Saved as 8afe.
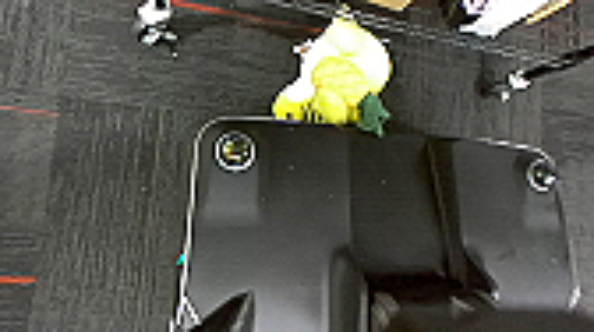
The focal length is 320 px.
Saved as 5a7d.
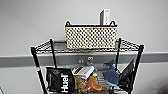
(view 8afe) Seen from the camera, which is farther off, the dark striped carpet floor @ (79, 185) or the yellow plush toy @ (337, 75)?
the dark striped carpet floor
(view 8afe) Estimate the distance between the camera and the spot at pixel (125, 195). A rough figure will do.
660 millimeters
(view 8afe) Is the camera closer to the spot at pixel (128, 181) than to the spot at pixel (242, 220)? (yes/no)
no
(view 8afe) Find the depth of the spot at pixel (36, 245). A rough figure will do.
614 millimeters
